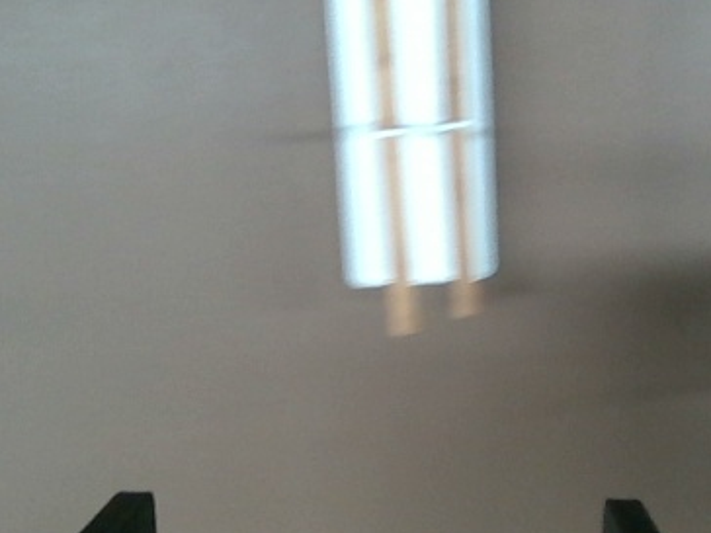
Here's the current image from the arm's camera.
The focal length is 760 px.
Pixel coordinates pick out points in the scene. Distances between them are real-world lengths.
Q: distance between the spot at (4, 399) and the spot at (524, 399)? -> ~41.0 cm
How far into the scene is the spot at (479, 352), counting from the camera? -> ~59.0 cm
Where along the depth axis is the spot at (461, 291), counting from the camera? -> ~48.3 cm
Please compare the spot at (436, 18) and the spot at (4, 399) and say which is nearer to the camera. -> The spot at (436, 18)
